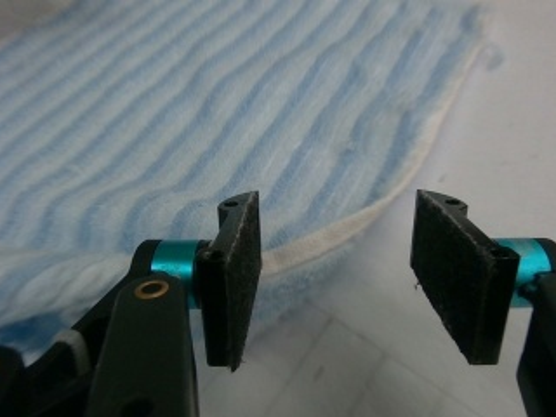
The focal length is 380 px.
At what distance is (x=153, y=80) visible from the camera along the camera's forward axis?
0.21 meters

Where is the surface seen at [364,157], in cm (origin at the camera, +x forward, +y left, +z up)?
(15.8, -3.7, 2.2)

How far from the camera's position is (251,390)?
113mm

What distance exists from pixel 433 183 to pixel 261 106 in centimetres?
8.8

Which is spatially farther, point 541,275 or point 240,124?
point 240,124

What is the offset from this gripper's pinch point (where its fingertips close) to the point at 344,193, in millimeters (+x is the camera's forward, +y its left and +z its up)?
(37, -12, 12)

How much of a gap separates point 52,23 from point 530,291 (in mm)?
302

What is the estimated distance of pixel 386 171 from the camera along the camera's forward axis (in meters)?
0.15

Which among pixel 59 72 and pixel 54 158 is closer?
pixel 54 158

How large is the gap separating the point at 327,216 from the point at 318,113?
5.8 cm

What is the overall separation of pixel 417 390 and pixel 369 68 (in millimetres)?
150

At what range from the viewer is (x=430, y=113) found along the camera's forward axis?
168 millimetres

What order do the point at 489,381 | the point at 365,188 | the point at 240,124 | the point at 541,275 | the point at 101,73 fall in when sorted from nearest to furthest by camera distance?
the point at 541,275 → the point at 489,381 → the point at 365,188 → the point at 240,124 → the point at 101,73

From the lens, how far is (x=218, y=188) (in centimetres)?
15.8

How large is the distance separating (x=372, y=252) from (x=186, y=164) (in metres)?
0.09

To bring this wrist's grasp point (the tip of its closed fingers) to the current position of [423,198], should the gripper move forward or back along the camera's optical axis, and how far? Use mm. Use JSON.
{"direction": "back", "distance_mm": 19}

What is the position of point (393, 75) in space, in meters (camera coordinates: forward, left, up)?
(0.186, -0.058, 0.067)

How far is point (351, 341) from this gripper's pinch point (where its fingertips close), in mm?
37

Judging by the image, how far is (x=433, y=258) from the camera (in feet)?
0.29

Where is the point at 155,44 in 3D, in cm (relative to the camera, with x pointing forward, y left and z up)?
(22.7, 7.2, 9.7)

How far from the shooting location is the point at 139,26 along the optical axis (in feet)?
0.79

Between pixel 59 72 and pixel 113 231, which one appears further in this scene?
pixel 59 72

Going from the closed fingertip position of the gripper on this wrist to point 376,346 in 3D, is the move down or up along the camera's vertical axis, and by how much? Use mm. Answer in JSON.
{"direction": "down", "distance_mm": 36}

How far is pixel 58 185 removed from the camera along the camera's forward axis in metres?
0.17

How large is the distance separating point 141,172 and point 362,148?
3.81 inches

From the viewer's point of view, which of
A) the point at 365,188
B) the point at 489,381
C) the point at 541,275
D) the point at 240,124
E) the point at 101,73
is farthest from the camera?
the point at 101,73

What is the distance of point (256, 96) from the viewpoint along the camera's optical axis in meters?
0.19
